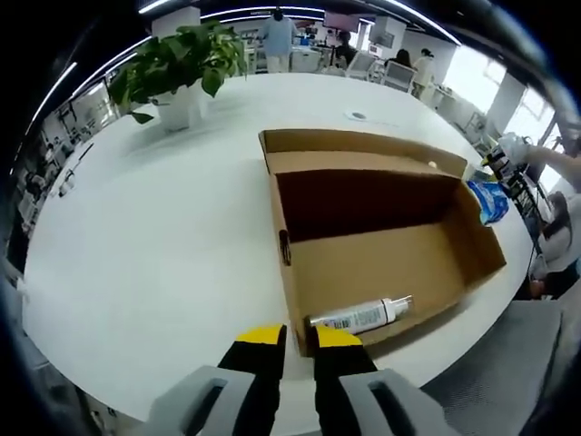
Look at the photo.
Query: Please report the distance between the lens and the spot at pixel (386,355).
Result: About 17.4 centimetres.
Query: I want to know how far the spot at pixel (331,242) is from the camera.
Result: It's roughly 23.9 centimetres from the lens.
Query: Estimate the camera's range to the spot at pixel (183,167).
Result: Looks like 29.9 centimetres.
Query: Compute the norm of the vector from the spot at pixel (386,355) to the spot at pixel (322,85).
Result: ~86.4 centimetres
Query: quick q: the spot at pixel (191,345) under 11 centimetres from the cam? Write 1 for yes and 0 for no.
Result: 0
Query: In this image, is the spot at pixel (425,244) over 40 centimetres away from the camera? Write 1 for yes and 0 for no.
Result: 0
